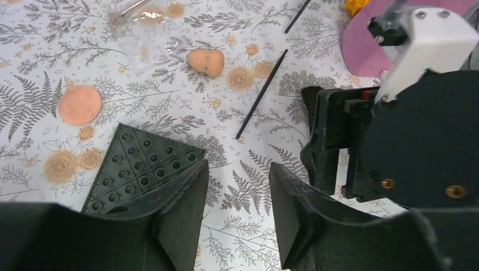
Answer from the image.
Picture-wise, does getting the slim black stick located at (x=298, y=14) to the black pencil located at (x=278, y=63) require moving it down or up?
Down.
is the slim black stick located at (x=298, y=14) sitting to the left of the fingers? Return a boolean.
False
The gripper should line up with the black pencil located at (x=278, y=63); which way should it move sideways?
Right.
